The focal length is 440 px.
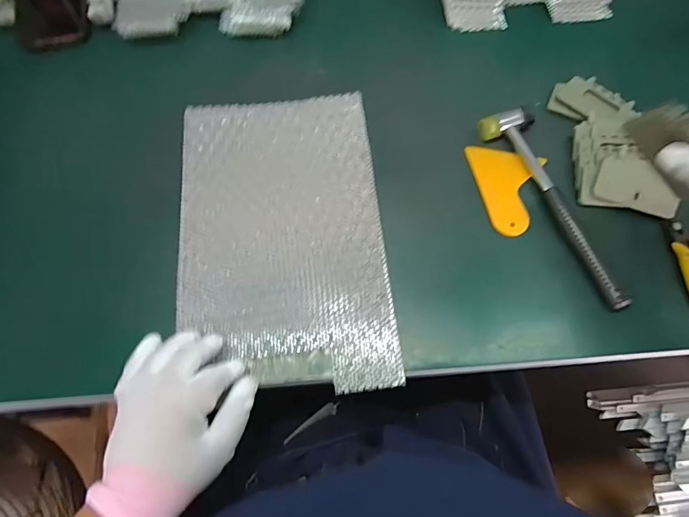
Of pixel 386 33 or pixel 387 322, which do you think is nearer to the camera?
pixel 387 322

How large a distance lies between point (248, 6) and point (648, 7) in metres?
0.65

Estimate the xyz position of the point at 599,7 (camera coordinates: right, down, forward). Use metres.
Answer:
(0.324, -0.319, 0.552)

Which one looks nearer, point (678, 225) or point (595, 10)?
point (678, 225)

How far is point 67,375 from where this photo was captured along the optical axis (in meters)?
0.86

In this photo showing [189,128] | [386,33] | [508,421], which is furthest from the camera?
[386,33]

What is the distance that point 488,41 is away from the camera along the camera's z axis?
0.56 meters

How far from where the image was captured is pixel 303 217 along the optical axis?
466mm

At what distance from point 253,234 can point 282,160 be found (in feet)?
0.32

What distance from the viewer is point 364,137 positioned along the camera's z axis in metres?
0.50

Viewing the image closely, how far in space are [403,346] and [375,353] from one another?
0.03m

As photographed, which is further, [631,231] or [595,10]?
[595,10]

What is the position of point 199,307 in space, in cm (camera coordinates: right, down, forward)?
(-13.6, 4.6, 42.3)

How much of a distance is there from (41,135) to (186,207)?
0.31m

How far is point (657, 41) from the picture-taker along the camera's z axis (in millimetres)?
723

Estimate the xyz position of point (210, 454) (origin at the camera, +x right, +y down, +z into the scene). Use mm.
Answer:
(-98, 144, 329)

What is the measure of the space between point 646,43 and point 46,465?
133.3cm

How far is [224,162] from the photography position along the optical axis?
0.49 meters

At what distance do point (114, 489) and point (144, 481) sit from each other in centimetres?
2.3

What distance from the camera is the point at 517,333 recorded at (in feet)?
1.35

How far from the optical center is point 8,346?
29.08 inches

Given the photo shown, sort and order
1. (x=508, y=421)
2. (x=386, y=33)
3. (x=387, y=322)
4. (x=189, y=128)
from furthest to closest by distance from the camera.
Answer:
(x=386, y=33) > (x=189, y=128) > (x=508, y=421) > (x=387, y=322)

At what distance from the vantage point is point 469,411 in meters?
0.47
